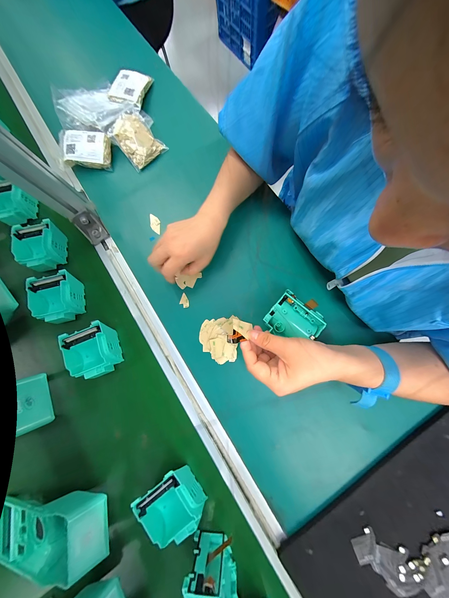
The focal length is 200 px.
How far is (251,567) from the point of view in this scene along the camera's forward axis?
283mm

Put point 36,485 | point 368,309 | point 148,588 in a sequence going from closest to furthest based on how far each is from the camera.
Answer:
point 368,309 → point 148,588 → point 36,485

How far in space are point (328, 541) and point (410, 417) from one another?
20.0 centimetres

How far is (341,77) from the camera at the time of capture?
0.159 metres

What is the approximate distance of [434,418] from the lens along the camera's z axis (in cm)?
28.0

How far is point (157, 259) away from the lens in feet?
0.978

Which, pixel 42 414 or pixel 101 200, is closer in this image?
pixel 42 414

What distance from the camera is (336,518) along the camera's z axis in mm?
267

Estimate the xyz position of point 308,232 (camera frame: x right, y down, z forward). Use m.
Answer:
(0.118, -0.094, 0.278)

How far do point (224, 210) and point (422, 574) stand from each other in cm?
54.1

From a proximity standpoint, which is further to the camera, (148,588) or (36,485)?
(36,485)

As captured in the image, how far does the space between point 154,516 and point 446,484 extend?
0.402 m

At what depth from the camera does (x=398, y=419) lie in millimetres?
287

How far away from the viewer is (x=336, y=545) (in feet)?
0.861

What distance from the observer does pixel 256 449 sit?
297 mm

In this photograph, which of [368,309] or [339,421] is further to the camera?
[339,421]

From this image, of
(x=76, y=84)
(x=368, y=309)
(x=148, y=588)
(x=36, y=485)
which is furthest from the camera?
(x=76, y=84)

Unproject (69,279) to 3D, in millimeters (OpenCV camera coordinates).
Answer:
(-268, -34, 344)

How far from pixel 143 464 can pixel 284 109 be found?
51.5cm

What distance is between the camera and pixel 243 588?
0.893 feet

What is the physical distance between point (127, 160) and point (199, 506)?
0.598 meters

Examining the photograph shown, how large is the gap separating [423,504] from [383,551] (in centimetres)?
8.0

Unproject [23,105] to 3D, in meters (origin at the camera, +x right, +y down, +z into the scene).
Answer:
(-0.453, -0.435, 0.446)
